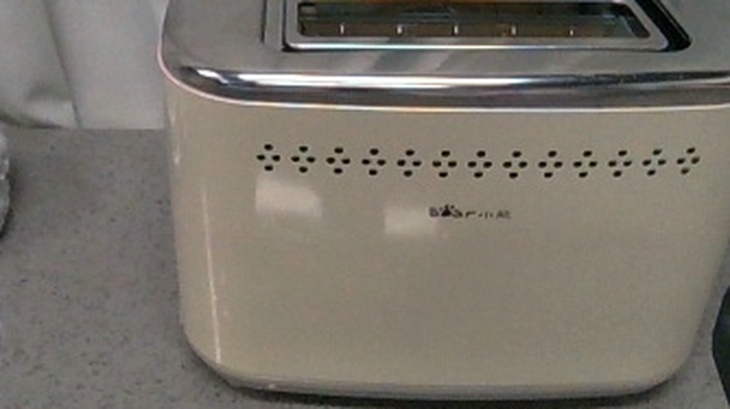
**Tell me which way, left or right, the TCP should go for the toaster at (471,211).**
right

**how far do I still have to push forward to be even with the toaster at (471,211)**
~0.203 m

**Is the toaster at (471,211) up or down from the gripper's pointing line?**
down

